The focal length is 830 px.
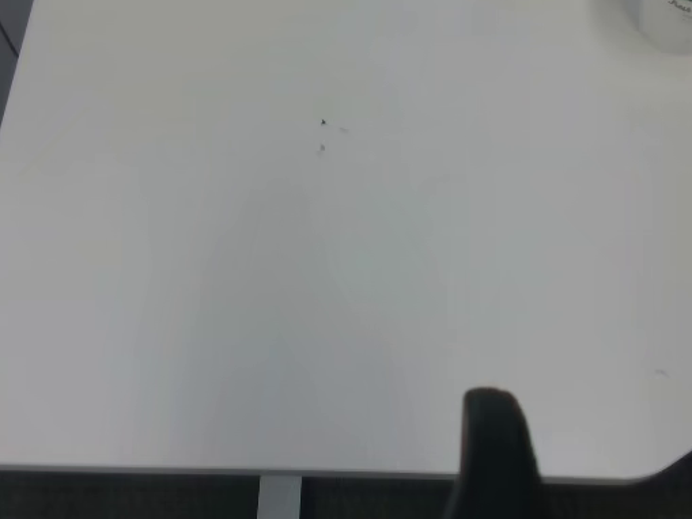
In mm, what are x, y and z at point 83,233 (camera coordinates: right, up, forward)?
(-169, 17, 543)

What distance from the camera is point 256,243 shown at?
21.07 inches

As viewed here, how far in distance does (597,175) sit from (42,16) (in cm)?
41.7

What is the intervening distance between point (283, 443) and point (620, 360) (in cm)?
20.4

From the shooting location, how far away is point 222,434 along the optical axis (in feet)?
1.57

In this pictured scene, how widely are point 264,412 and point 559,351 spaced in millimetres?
178

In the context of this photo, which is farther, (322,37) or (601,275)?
(322,37)

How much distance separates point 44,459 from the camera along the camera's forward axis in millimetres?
478

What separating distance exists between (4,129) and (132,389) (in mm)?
216

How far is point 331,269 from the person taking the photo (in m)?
0.53

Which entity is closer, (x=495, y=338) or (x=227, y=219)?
(x=495, y=338)

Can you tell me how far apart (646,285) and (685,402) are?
7.5cm

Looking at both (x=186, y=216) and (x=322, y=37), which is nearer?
(x=186, y=216)

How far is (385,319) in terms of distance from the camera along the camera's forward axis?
508 millimetres

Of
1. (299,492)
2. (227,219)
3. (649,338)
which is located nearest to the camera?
(649,338)

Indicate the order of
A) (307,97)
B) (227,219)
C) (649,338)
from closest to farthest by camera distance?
(649,338) < (227,219) < (307,97)

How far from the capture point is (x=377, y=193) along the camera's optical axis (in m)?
0.55

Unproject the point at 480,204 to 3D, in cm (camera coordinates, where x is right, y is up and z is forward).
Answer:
(8.8, 3.6, 54.3)

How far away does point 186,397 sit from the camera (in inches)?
19.32

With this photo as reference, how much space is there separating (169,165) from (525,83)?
0.25 m

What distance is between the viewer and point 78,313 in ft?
1.70

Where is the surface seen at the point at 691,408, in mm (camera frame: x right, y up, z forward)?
(198, -86, 477)

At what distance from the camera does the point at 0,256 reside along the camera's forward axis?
0.54m
